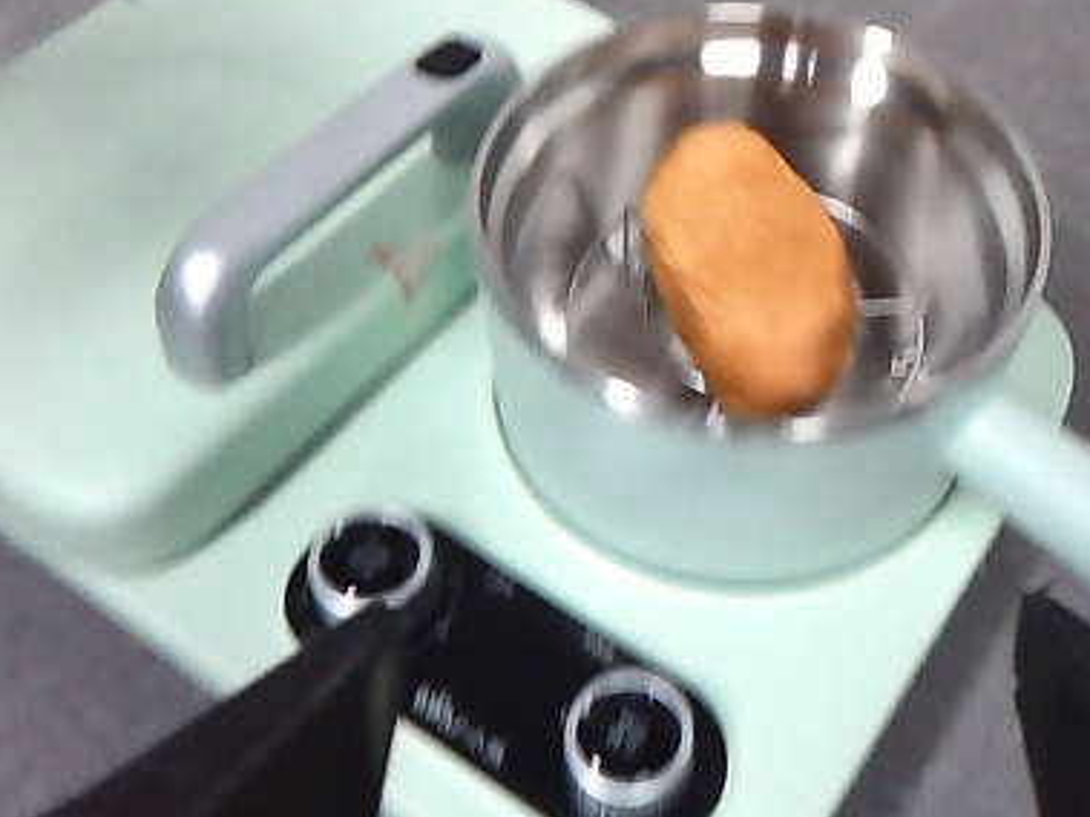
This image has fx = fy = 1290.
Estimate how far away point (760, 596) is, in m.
0.370
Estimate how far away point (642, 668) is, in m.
0.349
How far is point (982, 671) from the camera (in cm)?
41.9
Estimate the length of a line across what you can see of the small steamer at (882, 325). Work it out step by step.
True size ≈ 14.5 cm
Edge pixels: (840, 569), (927, 65)
Size in pixels = √((927 - 840)² + (569 - 65)²) = 511 px
